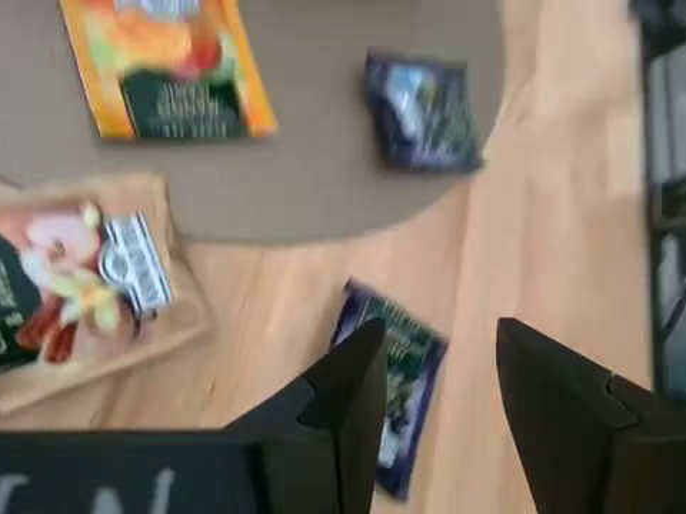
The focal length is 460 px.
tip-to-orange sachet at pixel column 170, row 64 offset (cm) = left: 10.1, up: 6.6, forward: 9.7
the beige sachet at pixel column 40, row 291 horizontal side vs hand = left
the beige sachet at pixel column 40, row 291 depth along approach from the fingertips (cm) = 3.3
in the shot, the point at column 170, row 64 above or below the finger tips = above
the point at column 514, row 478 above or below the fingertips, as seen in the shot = below
